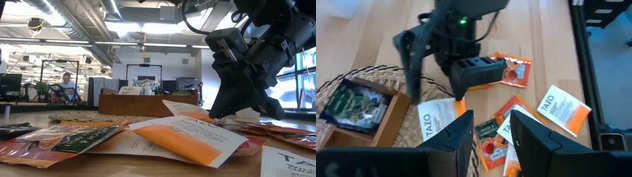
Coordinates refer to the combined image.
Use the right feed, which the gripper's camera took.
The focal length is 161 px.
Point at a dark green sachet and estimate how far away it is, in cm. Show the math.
Position in the image: (358, 106)
Opposite edges: (346, 128), (365, 85)
Apparent size = √((365 - 346)² + (128 - 85)²) = 47 px
Actual size ≈ 7.1 cm
Depth = focal length × actual size / apparent size = 161 × 7.1 / 47 = 24.3 cm
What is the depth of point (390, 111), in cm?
24.7
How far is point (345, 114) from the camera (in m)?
0.242
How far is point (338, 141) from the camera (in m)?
0.250
